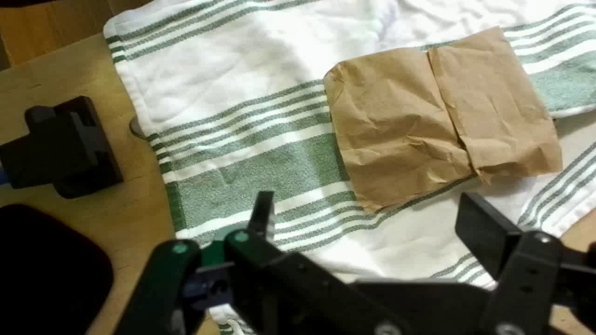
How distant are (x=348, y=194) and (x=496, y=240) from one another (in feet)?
0.841

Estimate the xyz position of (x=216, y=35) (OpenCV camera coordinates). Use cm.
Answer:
(-9.2, -14.8, 37.7)

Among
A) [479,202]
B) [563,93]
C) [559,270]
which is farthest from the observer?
[563,93]

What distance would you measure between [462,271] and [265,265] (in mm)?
370

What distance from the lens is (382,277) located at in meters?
0.389

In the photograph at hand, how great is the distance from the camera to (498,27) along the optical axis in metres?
0.365

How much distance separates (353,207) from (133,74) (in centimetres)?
28.4

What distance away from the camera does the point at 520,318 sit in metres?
0.072

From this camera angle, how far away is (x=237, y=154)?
1.232 feet

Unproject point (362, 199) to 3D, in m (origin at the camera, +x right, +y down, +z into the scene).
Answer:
(0.069, 0.033, 0.371)

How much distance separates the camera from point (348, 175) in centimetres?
36.3

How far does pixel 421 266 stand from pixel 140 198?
32.9 cm

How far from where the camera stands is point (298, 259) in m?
0.095

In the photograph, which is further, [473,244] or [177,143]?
[177,143]

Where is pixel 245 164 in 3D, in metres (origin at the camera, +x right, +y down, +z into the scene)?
(-0.060, -0.004, 0.375)

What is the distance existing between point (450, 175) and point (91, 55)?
0.404 metres

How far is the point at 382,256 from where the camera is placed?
0.392m

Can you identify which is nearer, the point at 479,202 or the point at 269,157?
the point at 479,202

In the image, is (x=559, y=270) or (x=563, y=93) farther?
(x=563, y=93)

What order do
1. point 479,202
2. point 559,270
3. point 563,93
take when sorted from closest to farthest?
1. point 559,270
2. point 479,202
3. point 563,93

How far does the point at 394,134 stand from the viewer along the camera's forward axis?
0.354m

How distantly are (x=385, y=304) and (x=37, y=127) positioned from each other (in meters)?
0.377

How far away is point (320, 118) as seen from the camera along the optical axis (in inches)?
14.83
